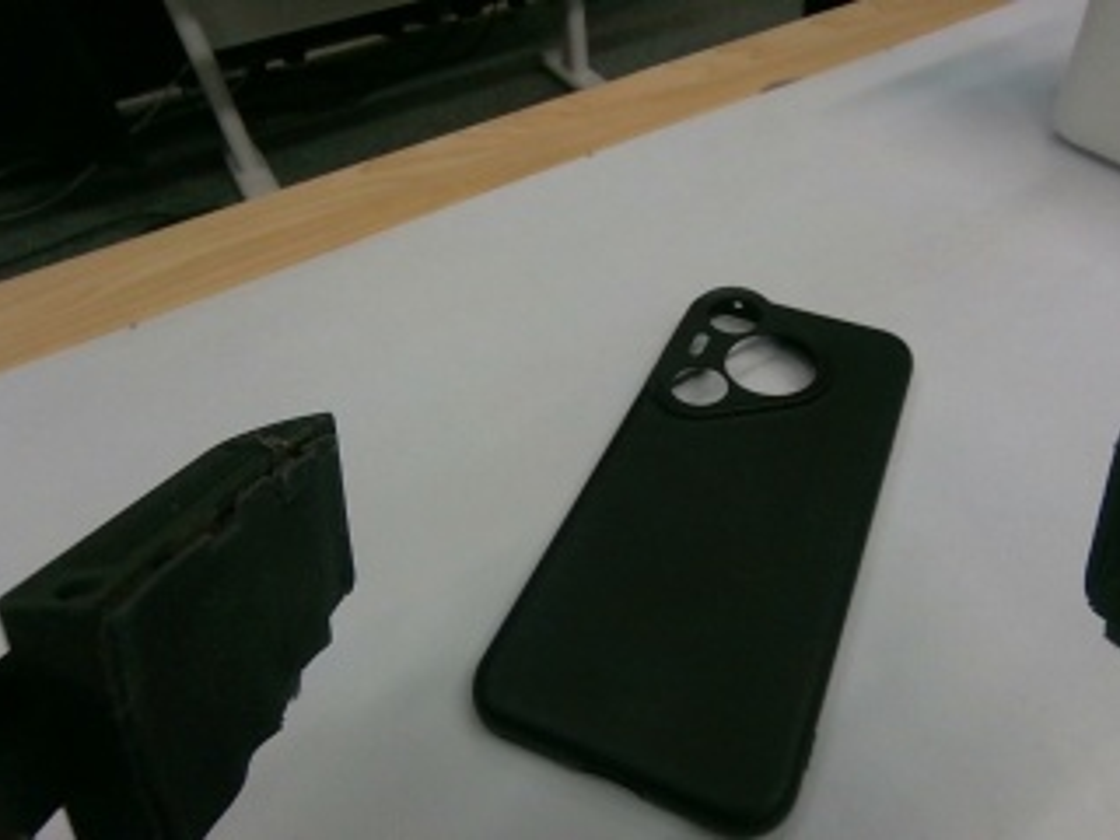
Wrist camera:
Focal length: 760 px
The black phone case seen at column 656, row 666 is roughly 7.5 centimeters across.
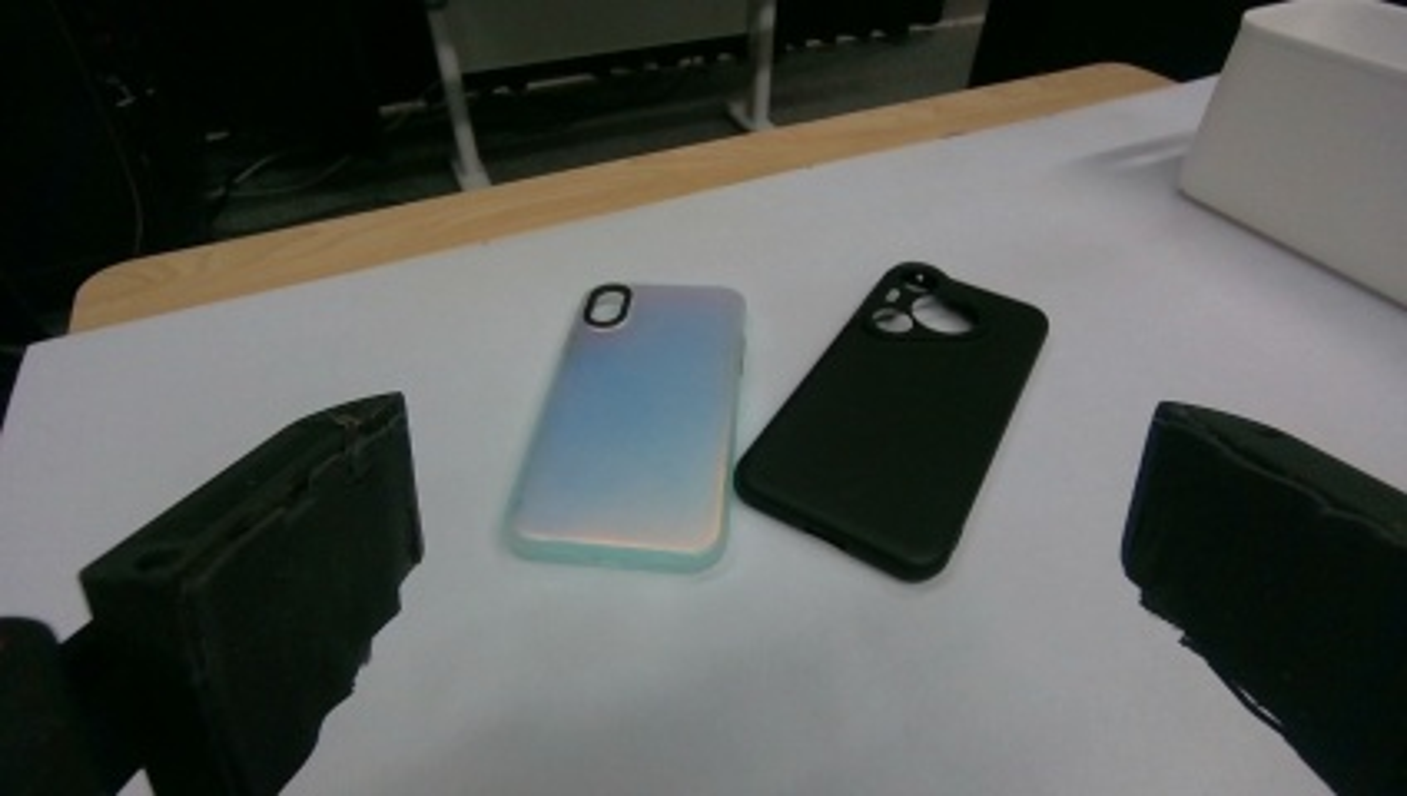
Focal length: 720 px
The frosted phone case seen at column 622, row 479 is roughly 7.1 centimeters across.
